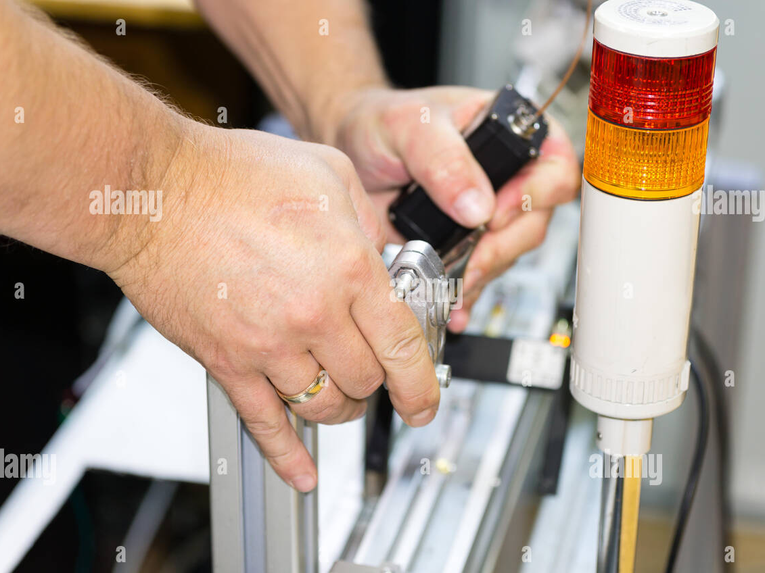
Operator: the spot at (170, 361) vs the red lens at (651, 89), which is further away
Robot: the spot at (170, 361)
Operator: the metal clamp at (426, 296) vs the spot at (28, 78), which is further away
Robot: the metal clamp at (426, 296)
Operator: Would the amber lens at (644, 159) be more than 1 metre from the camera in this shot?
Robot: no
